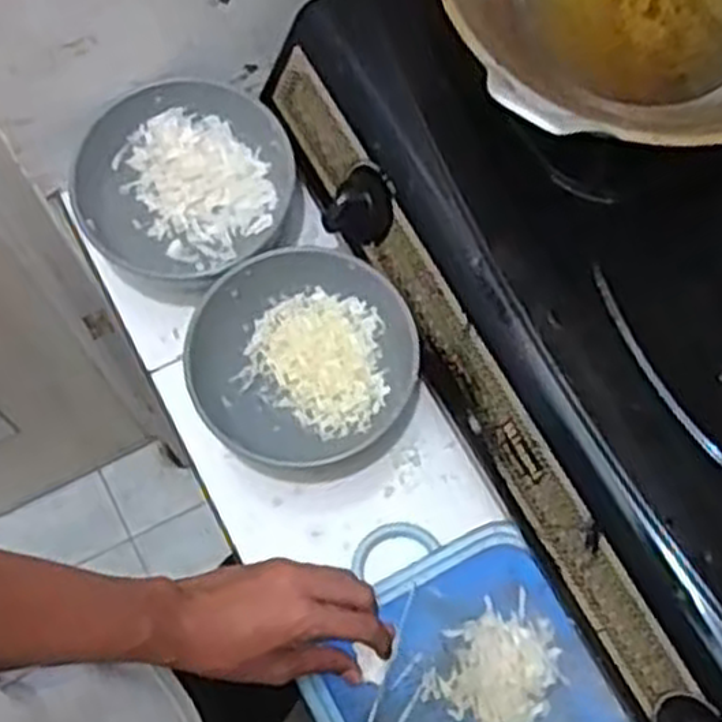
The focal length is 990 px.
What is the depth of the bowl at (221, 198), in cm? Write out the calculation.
Edge pixels: (68, 185), (297, 185)
Actual size ≈ 17.6 cm
Apparent size = 297 − 68 = 229 px
Distance = focal length × actual size / apparent size = 990 × 17.6 / 229 = 76.1 cm
